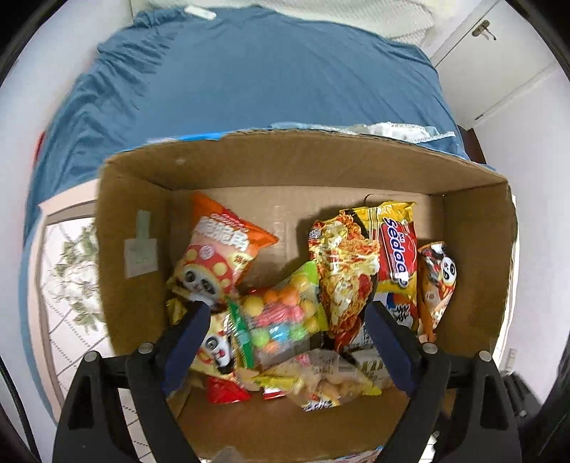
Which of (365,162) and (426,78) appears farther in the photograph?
(426,78)

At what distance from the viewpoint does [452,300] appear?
202mm

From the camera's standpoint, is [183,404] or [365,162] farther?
[183,404]

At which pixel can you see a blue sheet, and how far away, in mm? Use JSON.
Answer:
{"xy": [249, 71], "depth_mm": 489}

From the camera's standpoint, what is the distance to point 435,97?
584 mm

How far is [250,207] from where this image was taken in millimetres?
205

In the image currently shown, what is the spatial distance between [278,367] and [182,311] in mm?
100

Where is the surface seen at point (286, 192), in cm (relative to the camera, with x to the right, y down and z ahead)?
(0.0, -4.6, 20.7)

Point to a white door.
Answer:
[498,57]

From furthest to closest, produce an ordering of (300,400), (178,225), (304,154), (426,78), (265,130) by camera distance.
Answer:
1. (426,78)
2. (178,225)
3. (300,400)
4. (304,154)
5. (265,130)

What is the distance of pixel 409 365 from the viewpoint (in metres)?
0.06

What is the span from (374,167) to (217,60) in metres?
0.66

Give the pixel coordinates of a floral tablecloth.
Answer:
(68,271)

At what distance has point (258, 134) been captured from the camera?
3.99 inches

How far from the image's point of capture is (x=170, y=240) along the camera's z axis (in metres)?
0.20

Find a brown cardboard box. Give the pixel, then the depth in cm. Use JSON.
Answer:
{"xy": [132, 221], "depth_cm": 13.5}

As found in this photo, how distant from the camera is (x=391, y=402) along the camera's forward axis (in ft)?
0.55

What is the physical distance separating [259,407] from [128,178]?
0.811 ft

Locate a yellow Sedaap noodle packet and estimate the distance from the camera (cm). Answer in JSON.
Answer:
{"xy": [395, 256], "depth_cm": 18.2}

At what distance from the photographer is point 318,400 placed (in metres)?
0.16

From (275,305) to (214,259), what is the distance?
61mm

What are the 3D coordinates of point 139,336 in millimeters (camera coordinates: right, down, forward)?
(-118, 78, 135)
